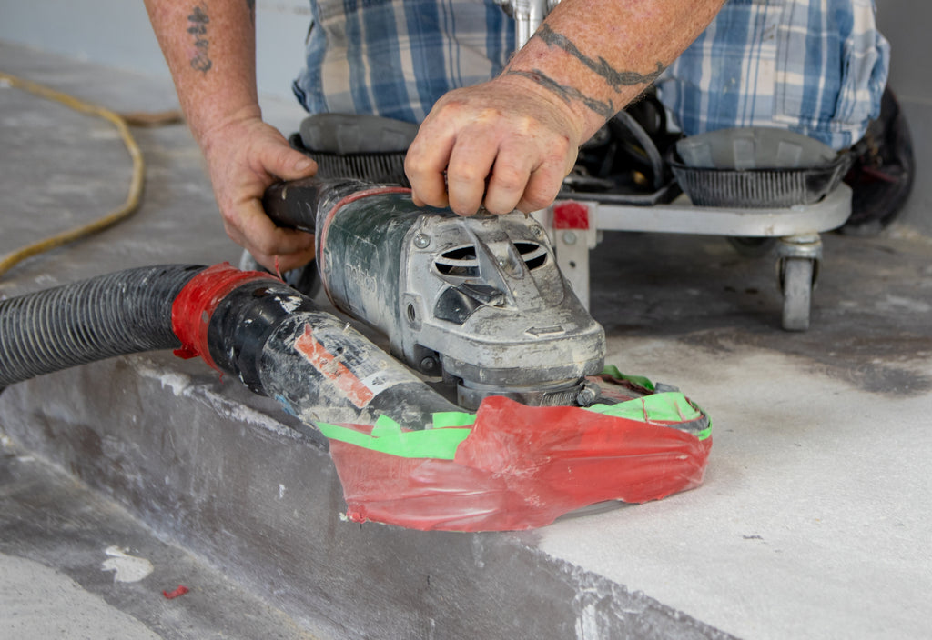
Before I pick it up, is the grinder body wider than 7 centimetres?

yes

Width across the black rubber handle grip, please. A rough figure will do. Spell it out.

four centimetres

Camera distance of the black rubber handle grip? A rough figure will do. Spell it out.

ninety-nine centimetres

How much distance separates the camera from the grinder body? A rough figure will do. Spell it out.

eighty-one centimetres

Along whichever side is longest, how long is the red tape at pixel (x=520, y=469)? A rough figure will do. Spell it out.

twenty centimetres

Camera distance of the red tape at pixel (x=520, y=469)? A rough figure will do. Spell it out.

seventy-five centimetres

